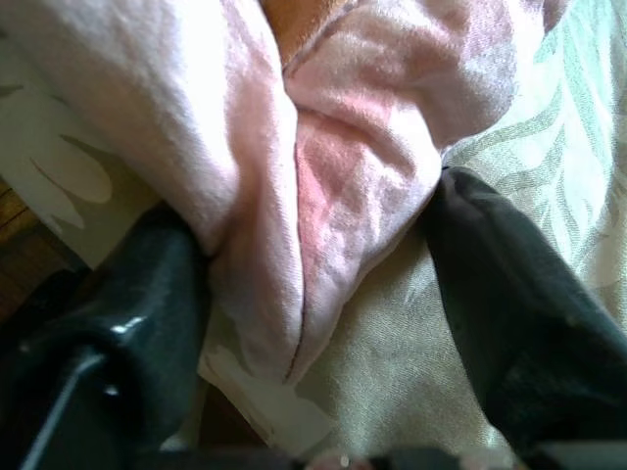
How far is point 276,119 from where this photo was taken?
0.221 feet

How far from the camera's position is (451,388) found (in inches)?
3.99

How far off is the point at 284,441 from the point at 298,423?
11mm

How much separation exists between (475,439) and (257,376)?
0.195 feet

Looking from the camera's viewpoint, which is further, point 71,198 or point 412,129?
point 71,198

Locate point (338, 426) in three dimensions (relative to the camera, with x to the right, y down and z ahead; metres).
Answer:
(0.008, 0.051, 0.103)

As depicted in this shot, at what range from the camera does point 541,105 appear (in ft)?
0.371

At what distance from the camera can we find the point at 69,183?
0.096 m

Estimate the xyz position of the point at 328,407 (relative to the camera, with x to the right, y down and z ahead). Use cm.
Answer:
(0.5, 4.6, 10.2)

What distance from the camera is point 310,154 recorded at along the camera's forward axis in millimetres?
72

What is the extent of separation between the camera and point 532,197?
0.110 meters

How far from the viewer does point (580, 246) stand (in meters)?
0.117

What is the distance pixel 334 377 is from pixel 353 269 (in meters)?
0.038

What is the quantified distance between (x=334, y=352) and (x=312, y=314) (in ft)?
0.092

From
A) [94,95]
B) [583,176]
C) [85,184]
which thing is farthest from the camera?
[583,176]

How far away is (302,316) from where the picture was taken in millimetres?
74

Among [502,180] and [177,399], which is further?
[502,180]

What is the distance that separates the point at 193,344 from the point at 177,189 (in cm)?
2.7

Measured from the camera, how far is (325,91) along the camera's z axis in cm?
7.2

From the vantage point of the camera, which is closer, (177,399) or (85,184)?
(177,399)

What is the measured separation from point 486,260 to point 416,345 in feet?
0.138

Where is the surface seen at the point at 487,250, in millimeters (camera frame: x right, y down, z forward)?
(31, 3, 67)

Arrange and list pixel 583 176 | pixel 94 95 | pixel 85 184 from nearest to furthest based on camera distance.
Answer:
pixel 94 95, pixel 85 184, pixel 583 176
